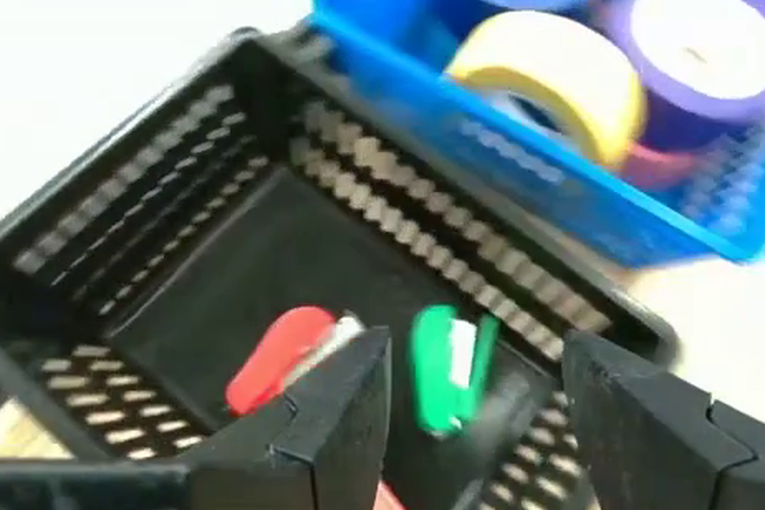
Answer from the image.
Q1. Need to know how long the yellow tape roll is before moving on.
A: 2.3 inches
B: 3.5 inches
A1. A

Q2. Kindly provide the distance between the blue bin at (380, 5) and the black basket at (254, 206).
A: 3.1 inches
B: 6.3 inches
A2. A

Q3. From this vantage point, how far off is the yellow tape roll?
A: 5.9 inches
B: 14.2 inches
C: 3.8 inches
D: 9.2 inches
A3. A

